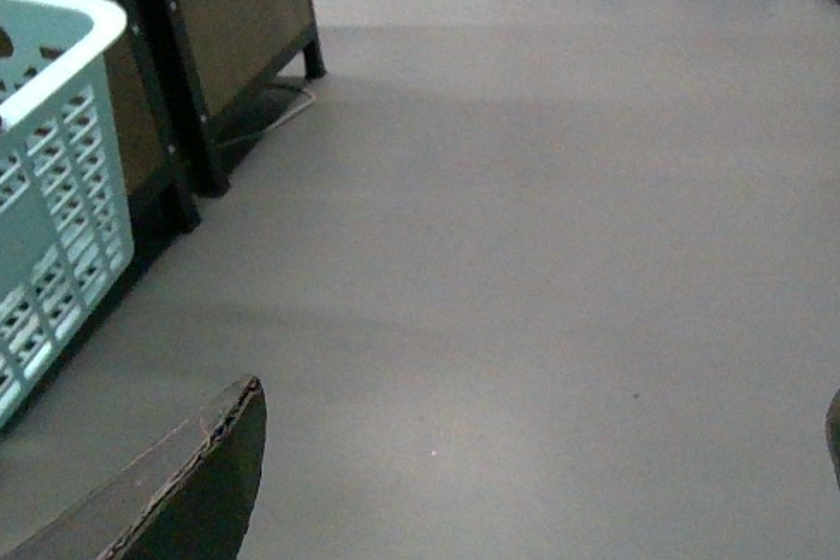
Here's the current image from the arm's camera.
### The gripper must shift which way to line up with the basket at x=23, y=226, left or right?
left

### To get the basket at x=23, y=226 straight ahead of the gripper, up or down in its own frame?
down

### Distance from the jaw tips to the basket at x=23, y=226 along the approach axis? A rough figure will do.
25 centimeters

